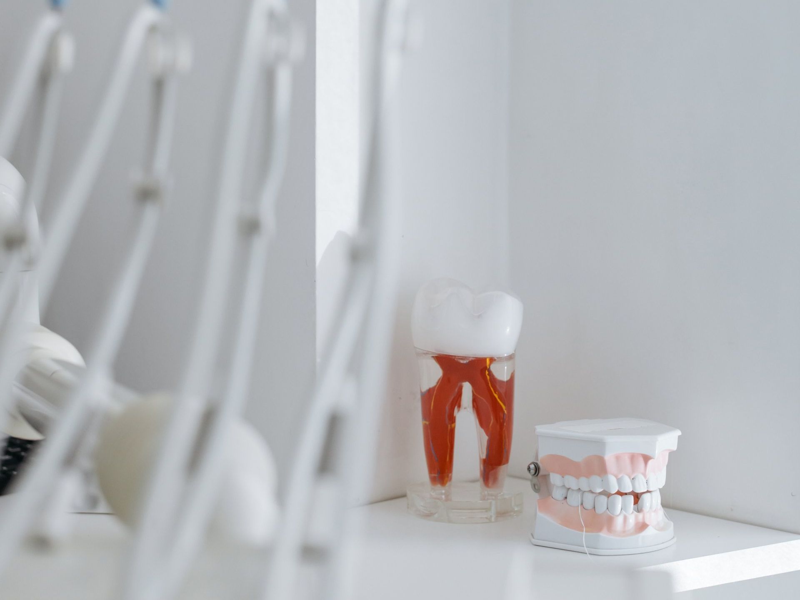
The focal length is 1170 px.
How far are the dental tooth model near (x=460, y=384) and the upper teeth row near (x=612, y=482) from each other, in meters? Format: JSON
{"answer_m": 0.100}
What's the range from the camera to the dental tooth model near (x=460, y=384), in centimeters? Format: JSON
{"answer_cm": 58.8}
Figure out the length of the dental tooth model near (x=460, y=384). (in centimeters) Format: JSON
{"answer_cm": 11.8}
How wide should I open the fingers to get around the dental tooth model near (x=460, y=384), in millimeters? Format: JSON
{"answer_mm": 46}
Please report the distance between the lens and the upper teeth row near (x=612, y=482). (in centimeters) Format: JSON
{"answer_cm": 52.2}
